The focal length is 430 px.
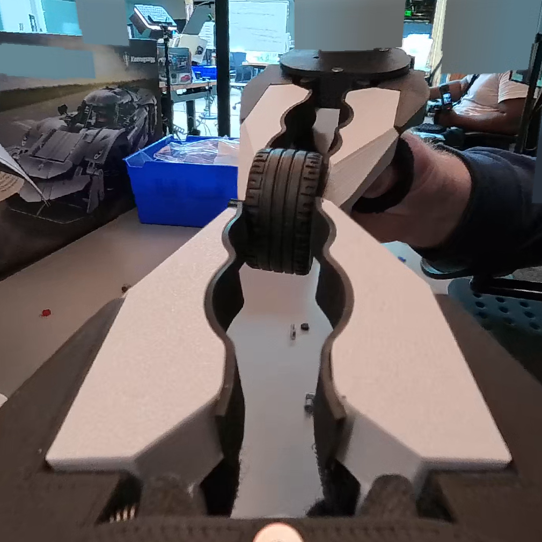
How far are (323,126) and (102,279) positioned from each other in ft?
1.224

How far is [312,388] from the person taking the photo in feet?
1.181

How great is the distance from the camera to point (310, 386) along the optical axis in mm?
364

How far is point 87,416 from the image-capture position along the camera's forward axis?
0.071 metres

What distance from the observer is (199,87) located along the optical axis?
3670 mm

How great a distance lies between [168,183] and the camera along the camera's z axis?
24.76 inches

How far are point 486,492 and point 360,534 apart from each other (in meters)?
0.020

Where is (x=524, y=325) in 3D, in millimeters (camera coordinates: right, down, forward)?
(247, 51, 414)

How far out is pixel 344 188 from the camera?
0.160 metres

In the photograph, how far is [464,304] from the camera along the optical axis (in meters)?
0.445

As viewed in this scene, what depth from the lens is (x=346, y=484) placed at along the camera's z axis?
0.881 ft

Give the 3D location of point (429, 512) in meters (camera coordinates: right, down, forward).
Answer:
(0.023, 0.034, 0.063)

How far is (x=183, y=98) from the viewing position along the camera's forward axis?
11.069 ft

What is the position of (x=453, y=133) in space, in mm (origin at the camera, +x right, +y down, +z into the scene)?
(798, -604, 1830)
